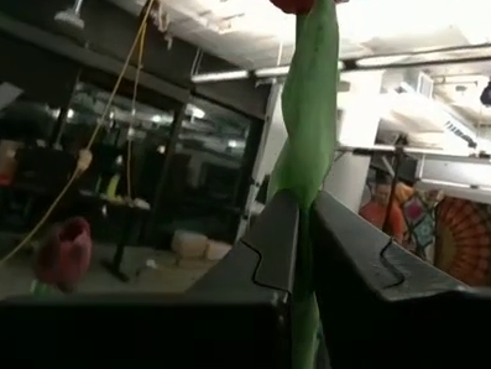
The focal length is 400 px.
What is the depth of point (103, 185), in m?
4.169
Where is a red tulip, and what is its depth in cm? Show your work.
Location: (63, 258)
Edges: (50, 284), (82, 219)
Size in pixels = √((82 - 50)² + (284 - 219)²) = 72 px
Real size ≈ 4.4 cm
Depth = focal length · real size / size in pixels = 400 · 4.4 / 72 = 24.4 cm
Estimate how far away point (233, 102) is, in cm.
552.5
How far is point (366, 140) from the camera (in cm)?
474.3
